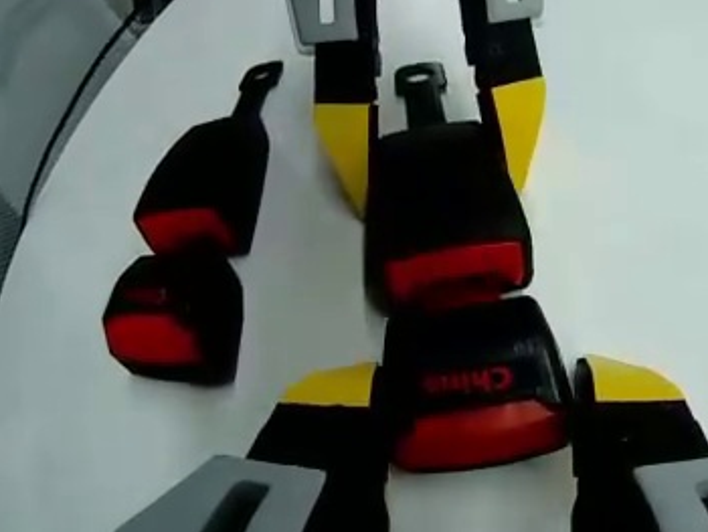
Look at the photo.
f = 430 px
**Question:** Identify whichever of pixel 296,288 and pixel 177,359 lies farther from the camera.
**Answer:** Pixel 296,288.

**Question:** Compute the depth of pixel 506,77 in camera coordinates. In centimeters, please.
**Answer:** Roughly 13.6 centimetres.

**Question:** Figure out whether pixel 259,104 or pixel 110,338 is nearer the camera.
**Answer:** Pixel 110,338.

**Question:** what depth is pixel 486,98 at
In centimeters, please.
**Answer:** Roughly 14.2 centimetres.

**Question:** Pixel 130,363 closer than 7 centimetres to the lens? True or false?
**Answer:** False.

